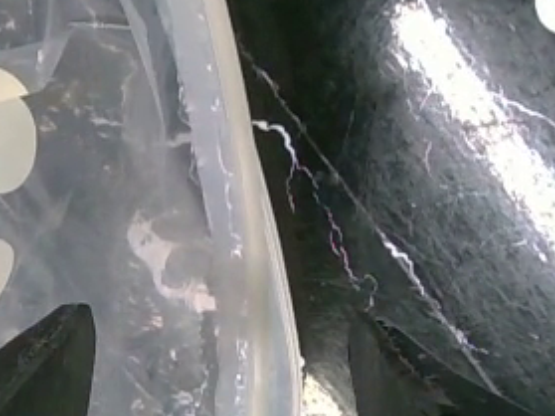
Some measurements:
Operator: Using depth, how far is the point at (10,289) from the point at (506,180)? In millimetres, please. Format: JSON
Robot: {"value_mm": 150}
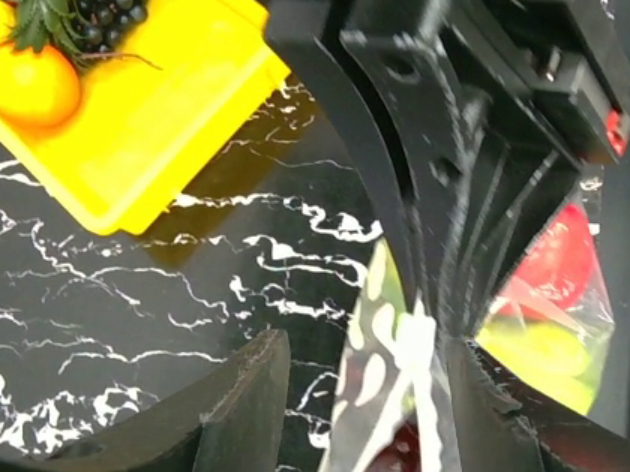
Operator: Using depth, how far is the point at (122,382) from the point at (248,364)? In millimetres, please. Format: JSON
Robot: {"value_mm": 425}
